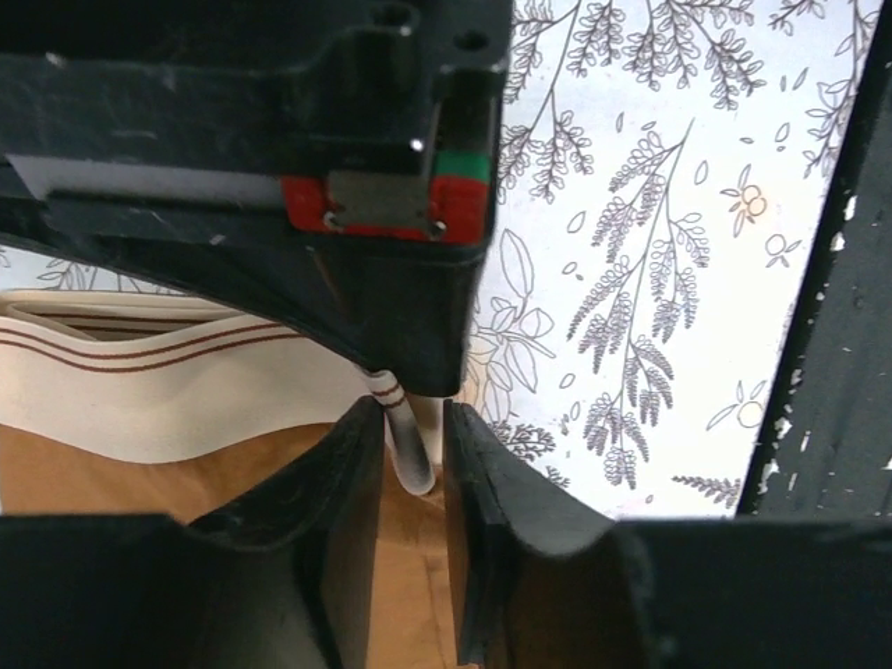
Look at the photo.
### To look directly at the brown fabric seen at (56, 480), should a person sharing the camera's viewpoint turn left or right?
Left

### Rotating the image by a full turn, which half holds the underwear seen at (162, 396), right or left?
Left

